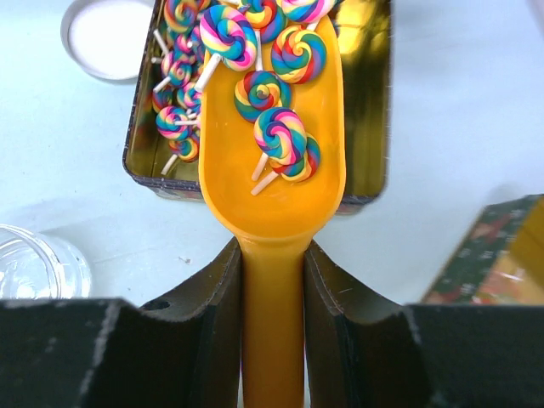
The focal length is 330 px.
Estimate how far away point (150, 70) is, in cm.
24.5
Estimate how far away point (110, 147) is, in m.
0.26
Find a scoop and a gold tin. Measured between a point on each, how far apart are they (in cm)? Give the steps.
Scoop: at (274, 223), depth ~ 13.0 cm
Gold tin: at (363, 20), depth ~ 27.2 cm
Gap in the image plane ~ 17.5 cm
Depth gap = 27.2 - 13.0 = 14.2 cm
Straight-line distance = sqrt(gap in the image plane**2 + depth gap**2) = sqrt(17.5**2 + 14.2**2) = 22.5 cm
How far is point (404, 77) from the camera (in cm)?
32.8
